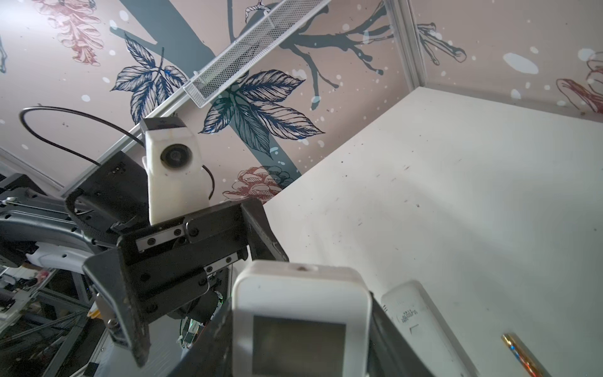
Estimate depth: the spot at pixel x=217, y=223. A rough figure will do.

The distance from the camera to the spot at pixel x=217, y=223 comes out to 20 centimetres.

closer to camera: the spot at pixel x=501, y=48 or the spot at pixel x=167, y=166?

Out of the spot at pixel x=501, y=48 and the spot at pixel x=167, y=166, closest to the camera is the spot at pixel x=167, y=166.

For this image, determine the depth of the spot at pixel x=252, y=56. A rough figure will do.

The z-distance from the camera to the spot at pixel x=252, y=56 is 51 centimetres.

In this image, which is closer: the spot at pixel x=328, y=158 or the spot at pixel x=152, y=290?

In the comparison between the spot at pixel x=328, y=158 and the spot at pixel x=152, y=290, the closer to the camera is the spot at pixel x=152, y=290.

